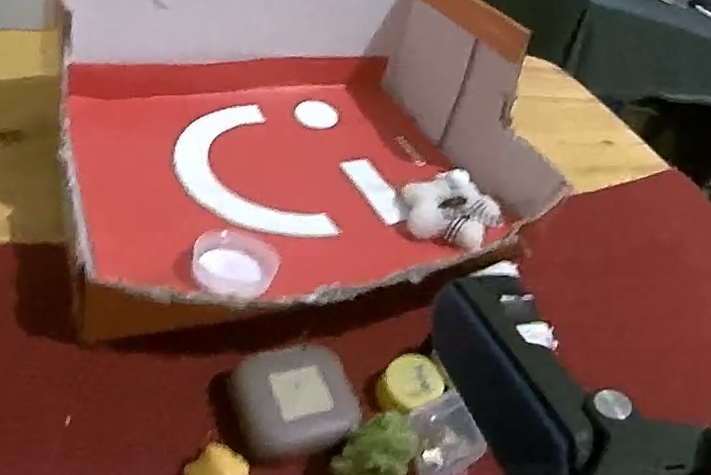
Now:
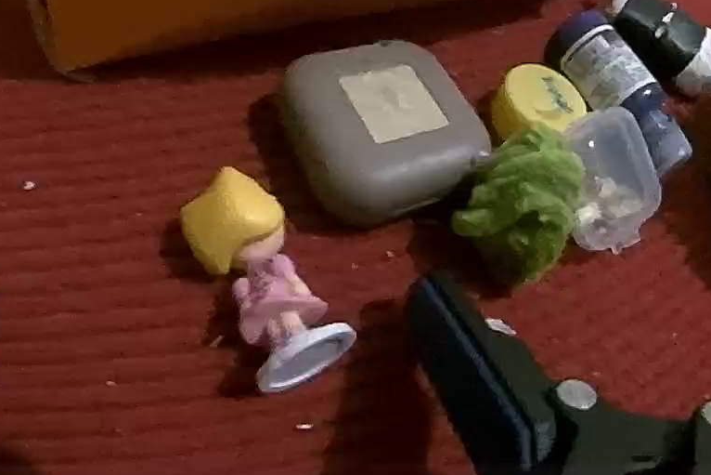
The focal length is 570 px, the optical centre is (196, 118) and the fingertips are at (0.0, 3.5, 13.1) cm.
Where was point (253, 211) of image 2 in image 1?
[229, 470]
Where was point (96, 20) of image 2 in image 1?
[115, 322]
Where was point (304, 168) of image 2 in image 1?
[243, 428]
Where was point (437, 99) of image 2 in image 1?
[331, 390]
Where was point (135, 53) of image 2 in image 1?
[139, 335]
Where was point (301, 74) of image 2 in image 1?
[245, 371]
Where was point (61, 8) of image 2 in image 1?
[92, 315]
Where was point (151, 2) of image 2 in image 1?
[153, 317]
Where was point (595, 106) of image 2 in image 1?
[449, 387]
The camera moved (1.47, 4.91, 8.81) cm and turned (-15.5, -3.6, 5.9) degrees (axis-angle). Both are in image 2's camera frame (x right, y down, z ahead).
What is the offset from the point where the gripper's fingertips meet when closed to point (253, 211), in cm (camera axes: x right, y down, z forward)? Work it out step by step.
In image 1: (229, 470)
Lens distortion: too large to triangulate
Estimated depth ~ 11.6 cm
Right of the camera = (x - centre x) * depth / focal length = (253 - 196) * 11.6 / 570 = 1.2 cm
Down from the camera = (y - centre y) * depth / focal length = (211 - 118) * 11.6 / 570 = 1.9 cm
From the fingertips = (right, down, depth) - fingertips = (1.2, 1.9, 11.6) - (0.0, 3.5, 13.1) = (1.2, -1.6, -1.5) cm
Between the fingers? no
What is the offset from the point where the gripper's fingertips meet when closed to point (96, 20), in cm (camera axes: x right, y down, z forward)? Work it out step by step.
In image 1: (115, 322)
Lens distortion: too large to triangulate
Estimated depth ~ 15.1 cm
Right of the camera = (x - centre x) * depth / focal length = (96 - 196) * 15.1 / 570 = -2.6 cm
Down from the camera = (y - centre y) * depth / focal length = (20 - 118) * 15.1 / 570 = -2.6 cm
From the fingertips = (right, down, depth) - fingertips = (-2.6, -2.6, 15.1) - (0.0, 3.5, 13.1) = (-2.6, -6.1, 2.0) cm
Between the fingers? no
